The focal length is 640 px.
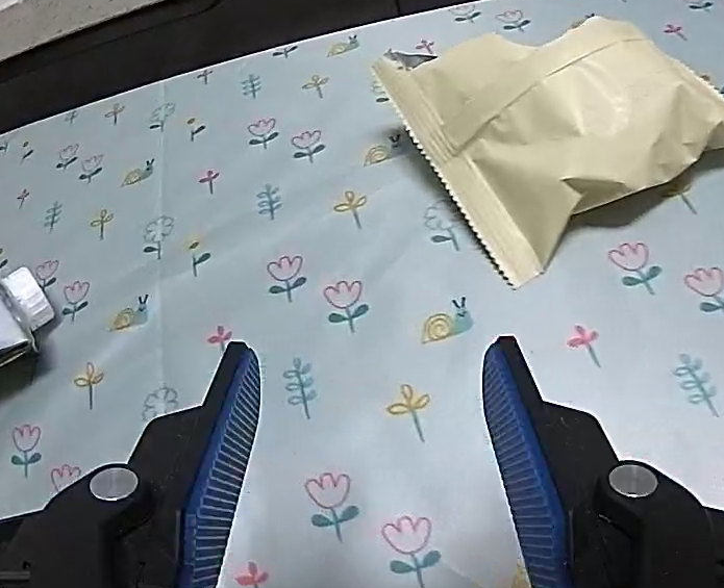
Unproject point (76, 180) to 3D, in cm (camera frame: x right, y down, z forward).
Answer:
(-16.5, -6.1, 34.4)

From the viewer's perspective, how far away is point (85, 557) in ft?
0.226

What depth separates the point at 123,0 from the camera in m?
0.383

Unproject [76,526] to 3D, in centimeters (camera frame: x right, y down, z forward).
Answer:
(-3.6, 3.1, 7.3)

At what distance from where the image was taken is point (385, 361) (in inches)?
9.02

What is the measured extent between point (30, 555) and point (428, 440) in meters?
0.154

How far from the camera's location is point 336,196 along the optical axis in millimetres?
281

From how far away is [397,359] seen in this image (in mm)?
229

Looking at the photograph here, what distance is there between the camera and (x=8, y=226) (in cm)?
33.7

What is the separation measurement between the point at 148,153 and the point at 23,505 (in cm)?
20.0

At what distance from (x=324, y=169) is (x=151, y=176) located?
100 mm

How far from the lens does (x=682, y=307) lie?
0.208 meters

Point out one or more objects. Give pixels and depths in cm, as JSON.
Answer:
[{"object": "beige pouch", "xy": [564, 136], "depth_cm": 21.1}]

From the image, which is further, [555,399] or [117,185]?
[117,185]

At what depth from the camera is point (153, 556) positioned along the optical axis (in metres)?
0.075

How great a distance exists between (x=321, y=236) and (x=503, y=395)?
6.77 inches

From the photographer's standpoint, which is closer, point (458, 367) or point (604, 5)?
point (458, 367)
